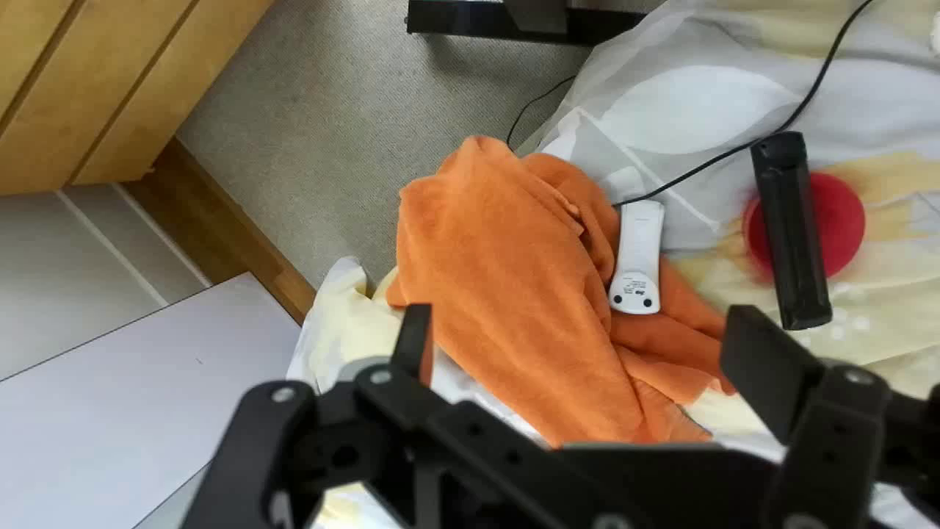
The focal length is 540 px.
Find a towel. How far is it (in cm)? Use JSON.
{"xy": [506, 280], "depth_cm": 60.6}
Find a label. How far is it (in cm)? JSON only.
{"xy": [635, 286], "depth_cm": 61.6}
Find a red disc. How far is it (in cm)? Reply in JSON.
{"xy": [841, 224], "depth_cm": 56.4}
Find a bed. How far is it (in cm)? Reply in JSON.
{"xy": [705, 110], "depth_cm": 58.8}
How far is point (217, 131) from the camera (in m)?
1.50
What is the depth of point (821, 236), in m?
0.57
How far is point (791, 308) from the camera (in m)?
0.56
